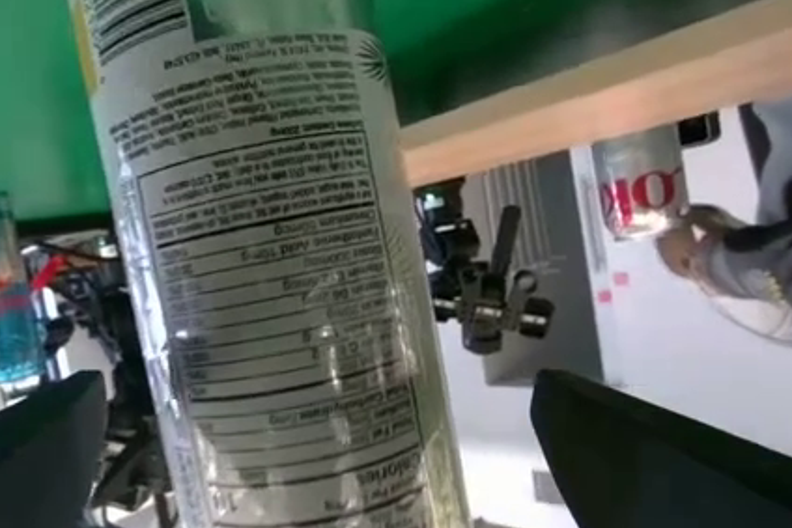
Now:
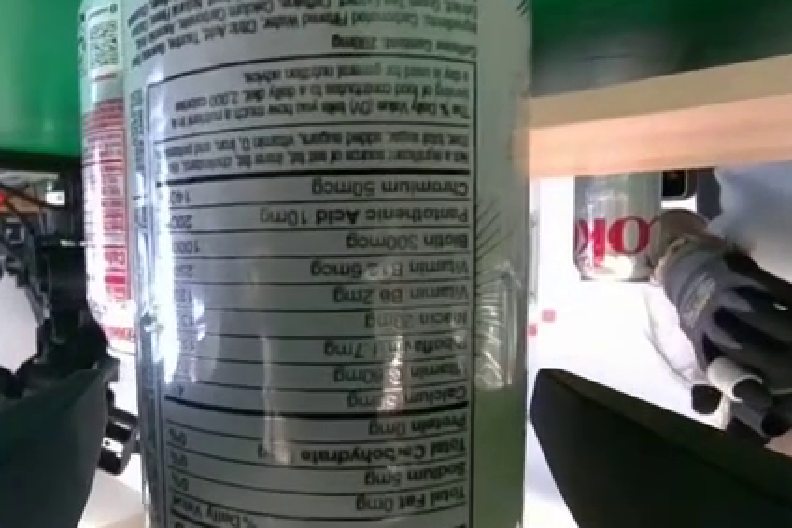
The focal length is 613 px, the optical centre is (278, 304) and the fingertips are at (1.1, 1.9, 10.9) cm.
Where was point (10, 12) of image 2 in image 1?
[42, 112]
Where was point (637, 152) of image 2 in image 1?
[641, 112]
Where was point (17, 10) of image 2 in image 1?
[48, 110]
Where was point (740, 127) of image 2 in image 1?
[693, 83]
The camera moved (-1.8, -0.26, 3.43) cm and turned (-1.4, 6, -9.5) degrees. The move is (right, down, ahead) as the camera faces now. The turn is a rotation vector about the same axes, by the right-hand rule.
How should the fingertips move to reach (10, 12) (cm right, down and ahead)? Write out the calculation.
In image 1: (42, 112)
Lens distortion: small, but the parallax is too slight for a reliable depth
Depth ≈ 23.3 cm
Right of the camera ≈ -10.3 cm
Down from the camera ≈ -11.3 cm
Offset = (right, down, depth) - fingertips = (-10.3, -11.3, 23.3) - (1.1, 1.9, 10.9) = (-11.4, -13.2, 12.4) cm
Between the fingers? no
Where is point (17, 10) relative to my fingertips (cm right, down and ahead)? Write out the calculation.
In image 1: (48, 110)
Lens distortion: small
Without the rotation = (48, 110) rotated by (1.4, -6, 9.5) degrees = (8, 42)
Parallax in y = 42 - 10 = 32 px
Pixels from centre = 42 - 304 = -262 px
Depth = (focal length × move down - pixels from centre × move ahead) / parallax = (613 × (-0.26) - (-262) × 3.43) / 32 = (-159.38 - (-898.66)) / 32 = 739.28 / 32 = 23.1 cm
Right of the camera ≈ -10.0 cm
Down from the camera ≈ -11.2 cm
Offset = (right, down, depth) - fingertips = (-10.0, -11.2, 23.1) - (1.1, 1.9, 10.9) = (-11.1, -13.1, 12.2) cm
Between the fingers? no
